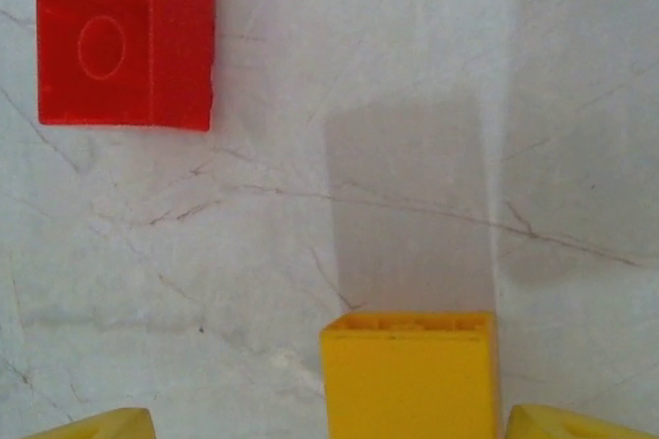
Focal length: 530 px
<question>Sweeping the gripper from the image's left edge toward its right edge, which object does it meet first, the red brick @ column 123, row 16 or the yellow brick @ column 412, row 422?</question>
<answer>The red brick.</answer>
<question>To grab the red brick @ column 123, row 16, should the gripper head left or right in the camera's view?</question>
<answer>Left.</answer>
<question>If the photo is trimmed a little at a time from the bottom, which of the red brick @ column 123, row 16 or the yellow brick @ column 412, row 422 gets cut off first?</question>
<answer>The yellow brick.</answer>
